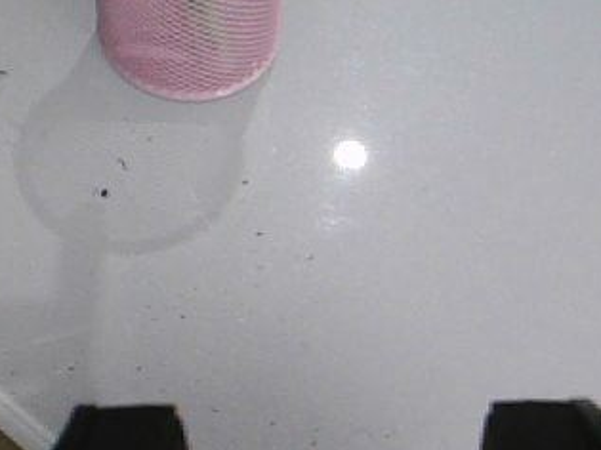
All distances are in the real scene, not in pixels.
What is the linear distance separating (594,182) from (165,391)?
0.208 metres

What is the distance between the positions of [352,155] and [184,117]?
75 millimetres

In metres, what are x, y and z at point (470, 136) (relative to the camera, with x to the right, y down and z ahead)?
(0.076, -0.040, 0.418)

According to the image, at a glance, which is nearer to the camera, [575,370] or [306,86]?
[575,370]

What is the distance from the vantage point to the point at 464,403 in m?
0.361

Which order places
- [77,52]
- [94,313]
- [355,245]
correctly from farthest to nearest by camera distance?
[77,52] → [355,245] → [94,313]

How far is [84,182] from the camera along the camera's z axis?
1.269ft

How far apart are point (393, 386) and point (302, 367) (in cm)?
3.6

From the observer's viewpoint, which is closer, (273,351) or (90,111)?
(273,351)

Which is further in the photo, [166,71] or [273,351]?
[166,71]

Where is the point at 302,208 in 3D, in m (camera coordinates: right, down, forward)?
(0.001, -0.007, 0.392)

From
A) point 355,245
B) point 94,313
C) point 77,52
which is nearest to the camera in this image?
point 94,313

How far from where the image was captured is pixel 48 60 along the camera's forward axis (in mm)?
412

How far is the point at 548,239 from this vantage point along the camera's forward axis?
39.8 centimetres

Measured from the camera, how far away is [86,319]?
1.180ft

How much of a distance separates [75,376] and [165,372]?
33mm

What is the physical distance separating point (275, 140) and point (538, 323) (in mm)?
134

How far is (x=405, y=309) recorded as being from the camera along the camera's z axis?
0.376 meters

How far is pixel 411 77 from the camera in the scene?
1.409 ft

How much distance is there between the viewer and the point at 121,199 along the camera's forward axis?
0.385 meters

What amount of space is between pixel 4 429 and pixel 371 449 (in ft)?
0.435

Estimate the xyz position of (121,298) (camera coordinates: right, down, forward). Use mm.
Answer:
(-69, 28, 365)

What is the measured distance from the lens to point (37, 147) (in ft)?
1.285
